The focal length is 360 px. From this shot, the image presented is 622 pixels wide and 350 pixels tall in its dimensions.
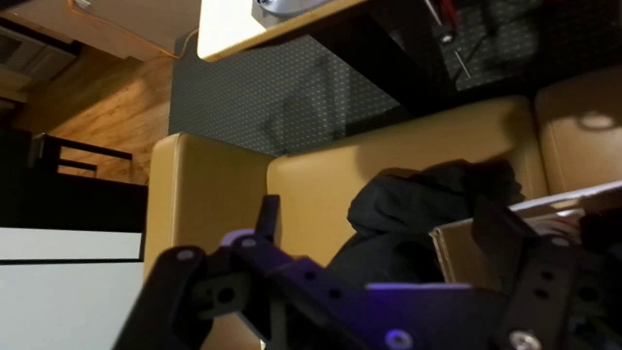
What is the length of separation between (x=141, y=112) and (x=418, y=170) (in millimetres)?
2207

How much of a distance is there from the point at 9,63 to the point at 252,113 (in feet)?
9.46

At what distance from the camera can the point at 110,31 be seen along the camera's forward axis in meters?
2.10

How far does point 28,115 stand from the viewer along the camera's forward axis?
3864 mm

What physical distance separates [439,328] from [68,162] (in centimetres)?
307.8

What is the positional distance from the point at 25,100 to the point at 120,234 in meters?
3.30

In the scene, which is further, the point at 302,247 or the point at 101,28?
the point at 101,28

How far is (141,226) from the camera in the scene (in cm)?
189.8

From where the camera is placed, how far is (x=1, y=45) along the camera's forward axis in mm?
2875

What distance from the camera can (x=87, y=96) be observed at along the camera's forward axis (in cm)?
294.4

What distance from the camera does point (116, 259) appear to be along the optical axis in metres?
1.76

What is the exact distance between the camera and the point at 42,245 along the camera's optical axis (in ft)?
5.02

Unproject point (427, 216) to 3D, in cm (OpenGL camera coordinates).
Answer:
(16.7, -5.9, -52.1)

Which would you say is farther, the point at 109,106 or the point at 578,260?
the point at 109,106

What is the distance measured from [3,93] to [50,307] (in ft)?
11.22

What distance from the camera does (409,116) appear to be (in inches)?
46.29

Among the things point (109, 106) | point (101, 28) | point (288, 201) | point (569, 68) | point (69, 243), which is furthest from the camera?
point (109, 106)

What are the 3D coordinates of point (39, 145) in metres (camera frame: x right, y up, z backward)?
(-1.466, 0.162, -1.909)

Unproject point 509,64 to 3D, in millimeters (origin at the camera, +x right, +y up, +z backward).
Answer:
(560, 316, -1016)

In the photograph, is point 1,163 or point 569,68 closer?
point 569,68

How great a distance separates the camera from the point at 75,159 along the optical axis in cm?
281.8

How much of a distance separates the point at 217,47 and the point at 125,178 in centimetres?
207.9

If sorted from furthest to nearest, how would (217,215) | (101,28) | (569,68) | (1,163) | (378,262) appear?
1. (101,28)
2. (1,163)
3. (569,68)
4. (217,215)
5. (378,262)
